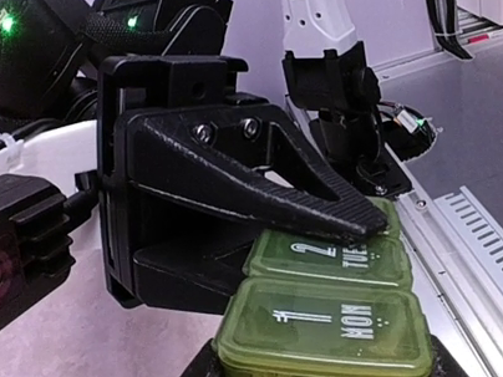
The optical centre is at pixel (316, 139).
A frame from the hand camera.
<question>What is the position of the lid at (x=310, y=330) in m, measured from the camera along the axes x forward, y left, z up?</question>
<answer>0.080, 0.001, -0.037</answer>
